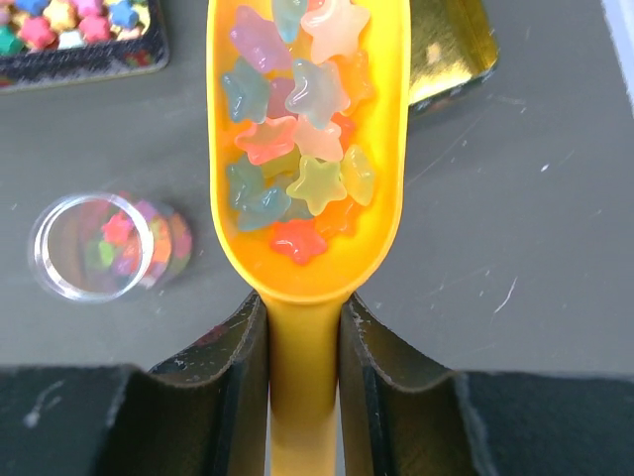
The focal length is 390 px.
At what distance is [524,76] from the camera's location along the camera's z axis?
39.0cm

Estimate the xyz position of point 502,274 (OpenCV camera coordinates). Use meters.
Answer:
(0.186, 0.033, 0.386)

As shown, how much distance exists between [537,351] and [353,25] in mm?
390

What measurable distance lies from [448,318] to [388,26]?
31.7cm

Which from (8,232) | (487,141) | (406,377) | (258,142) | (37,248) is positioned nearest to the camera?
(406,377)

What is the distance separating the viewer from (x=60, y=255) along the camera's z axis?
22.7 centimetres

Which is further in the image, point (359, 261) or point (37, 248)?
point (37, 248)

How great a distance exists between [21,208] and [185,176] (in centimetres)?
14.0

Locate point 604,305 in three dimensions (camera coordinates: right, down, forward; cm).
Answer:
(30.1, 6.7, 40.0)

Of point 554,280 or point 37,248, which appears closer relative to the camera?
point 37,248

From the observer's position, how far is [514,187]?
1.272 ft

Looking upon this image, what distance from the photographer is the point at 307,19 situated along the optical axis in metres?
0.113

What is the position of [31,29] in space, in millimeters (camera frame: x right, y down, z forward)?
(-231, -172, 311)

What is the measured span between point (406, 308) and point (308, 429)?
10.26 inches

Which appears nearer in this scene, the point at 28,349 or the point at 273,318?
the point at 273,318

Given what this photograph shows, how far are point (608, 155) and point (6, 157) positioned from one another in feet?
1.889

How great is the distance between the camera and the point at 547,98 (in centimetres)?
39.3

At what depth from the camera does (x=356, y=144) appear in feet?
0.404

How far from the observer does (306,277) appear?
0.120 m

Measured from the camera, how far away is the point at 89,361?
33.6cm

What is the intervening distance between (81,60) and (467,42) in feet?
0.981

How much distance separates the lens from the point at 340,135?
121mm

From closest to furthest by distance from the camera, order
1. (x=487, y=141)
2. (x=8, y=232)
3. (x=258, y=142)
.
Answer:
(x=258, y=142), (x=8, y=232), (x=487, y=141)
